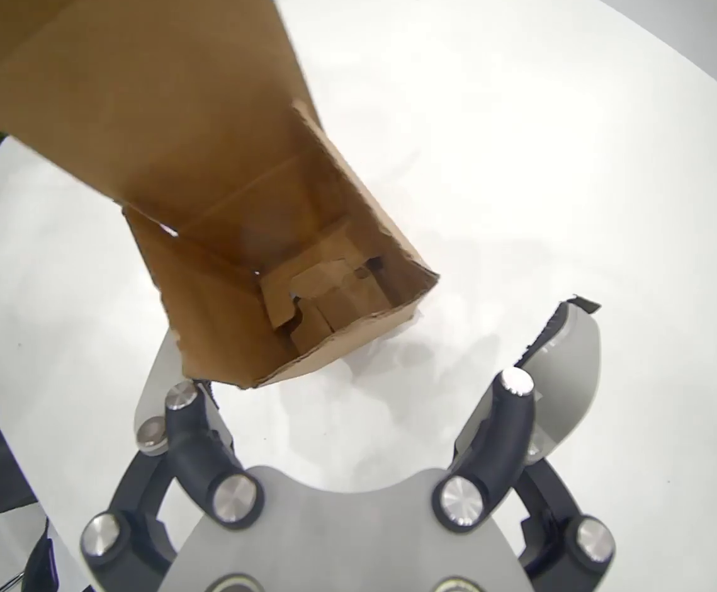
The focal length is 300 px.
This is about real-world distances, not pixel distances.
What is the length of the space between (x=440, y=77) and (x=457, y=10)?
0.06 metres

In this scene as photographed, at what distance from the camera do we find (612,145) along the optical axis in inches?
7.20

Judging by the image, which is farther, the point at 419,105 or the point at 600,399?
the point at 419,105

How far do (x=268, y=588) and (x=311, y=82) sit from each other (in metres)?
0.27

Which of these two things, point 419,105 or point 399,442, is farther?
point 419,105

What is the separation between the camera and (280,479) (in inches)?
2.42

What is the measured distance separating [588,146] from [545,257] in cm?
8.4

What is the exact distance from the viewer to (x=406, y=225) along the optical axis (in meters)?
0.20

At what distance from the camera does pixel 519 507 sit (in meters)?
0.17

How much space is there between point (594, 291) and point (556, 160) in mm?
90

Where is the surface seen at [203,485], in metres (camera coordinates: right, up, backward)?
(-0.035, -0.042, -0.066)

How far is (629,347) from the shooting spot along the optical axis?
0.554ft

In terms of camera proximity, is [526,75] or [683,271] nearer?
[683,271]

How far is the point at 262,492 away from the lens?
0.06 metres

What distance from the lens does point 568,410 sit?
74mm

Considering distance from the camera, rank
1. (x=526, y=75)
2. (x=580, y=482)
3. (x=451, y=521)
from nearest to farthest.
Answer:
1. (x=451, y=521)
2. (x=580, y=482)
3. (x=526, y=75)

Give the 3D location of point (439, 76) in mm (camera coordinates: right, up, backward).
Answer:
(59, 161, -207)

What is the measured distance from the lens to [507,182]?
192 millimetres

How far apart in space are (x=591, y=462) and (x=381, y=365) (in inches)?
5.41

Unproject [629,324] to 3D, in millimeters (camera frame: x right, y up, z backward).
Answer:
(166, -17, -170)

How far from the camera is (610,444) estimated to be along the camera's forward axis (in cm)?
16.5

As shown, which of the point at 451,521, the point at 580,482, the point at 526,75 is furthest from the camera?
the point at 526,75

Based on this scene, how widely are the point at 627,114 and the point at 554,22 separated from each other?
91 millimetres
